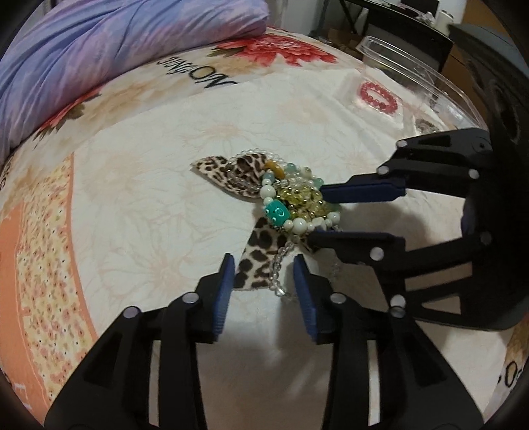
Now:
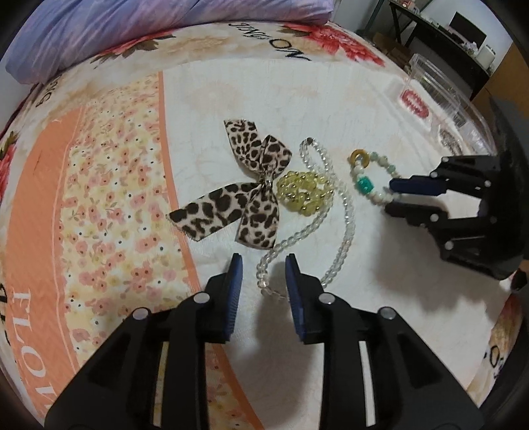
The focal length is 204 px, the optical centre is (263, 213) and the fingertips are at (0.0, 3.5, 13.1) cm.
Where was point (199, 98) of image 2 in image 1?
[98, 185]
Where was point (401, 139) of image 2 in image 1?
[364, 156]
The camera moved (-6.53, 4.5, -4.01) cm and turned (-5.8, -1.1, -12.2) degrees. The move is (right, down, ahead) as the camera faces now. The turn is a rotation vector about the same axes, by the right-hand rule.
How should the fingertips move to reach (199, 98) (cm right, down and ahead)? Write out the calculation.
Match in image 1: (98, 185)
Lens distortion: too large to triangulate
Estimated depth ≈ 16.8 cm
Right of the camera ≈ -6.2 cm
Down from the camera ≈ -11.1 cm
Offset = (right, down, depth) − fingertips = (-6.2, -11.1, 16.8) − (0.0, 3.5, 13.1) = (-6.2, -14.6, 3.7) cm
If I closed now, would that point be between the fingertips? no
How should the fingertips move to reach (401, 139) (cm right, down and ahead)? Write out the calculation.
Match in image 1: (364, 156)
Lens distortion: too large to triangulate
Estimated depth ≈ 20.3 cm
Right of the camera ≈ 17.6 cm
Down from the camera ≈ -9.4 cm
Offset = (right, down, depth) − fingertips = (17.6, -9.4, 20.3) − (0.0, 3.5, 13.1) = (17.6, -12.9, 7.2) cm
If I closed now, would that point be between the fingertips? no
